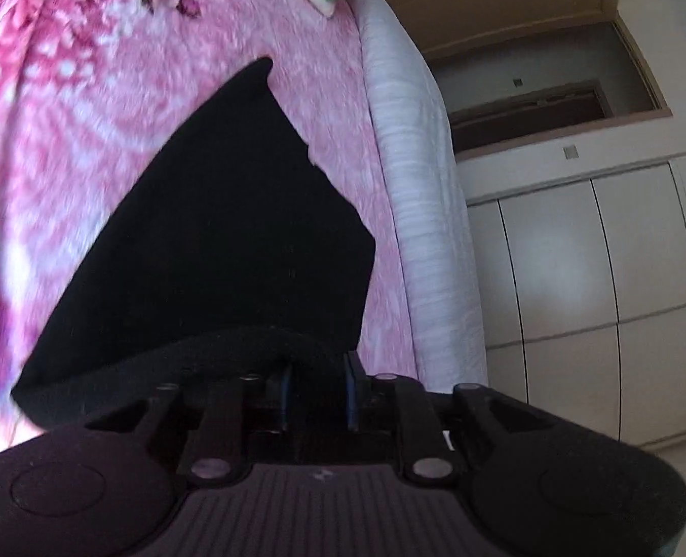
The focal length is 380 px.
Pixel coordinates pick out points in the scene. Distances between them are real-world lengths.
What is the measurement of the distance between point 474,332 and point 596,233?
4.373ft

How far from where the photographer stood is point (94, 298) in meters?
0.214

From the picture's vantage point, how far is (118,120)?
24.8 centimetres

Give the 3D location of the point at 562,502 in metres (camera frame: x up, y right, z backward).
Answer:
(-0.037, 0.037, -0.047)

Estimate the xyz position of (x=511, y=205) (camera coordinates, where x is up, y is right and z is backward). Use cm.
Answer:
(41.8, 98.6, -203.4)

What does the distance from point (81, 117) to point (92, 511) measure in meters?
0.280

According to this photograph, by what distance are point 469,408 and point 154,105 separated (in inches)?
13.38

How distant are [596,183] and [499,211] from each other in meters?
0.640

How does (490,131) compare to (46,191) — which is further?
(490,131)

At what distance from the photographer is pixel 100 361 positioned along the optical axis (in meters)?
0.207

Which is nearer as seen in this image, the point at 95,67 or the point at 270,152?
the point at 95,67

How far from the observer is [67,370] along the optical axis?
18.5 cm

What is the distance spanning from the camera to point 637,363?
1.679 m

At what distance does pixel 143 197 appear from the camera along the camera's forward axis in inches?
10.21

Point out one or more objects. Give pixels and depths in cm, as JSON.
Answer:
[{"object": "bed", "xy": [421, 198], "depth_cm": 85.5}, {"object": "pink flowery cover", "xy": [76, 137], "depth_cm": 21.1}, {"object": "black cloth", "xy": [228, 228], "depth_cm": 35.0}]

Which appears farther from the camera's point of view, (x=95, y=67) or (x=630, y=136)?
(x=630, y=136)

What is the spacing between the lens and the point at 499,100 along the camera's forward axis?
2.819 metres

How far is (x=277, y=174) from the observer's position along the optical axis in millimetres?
457
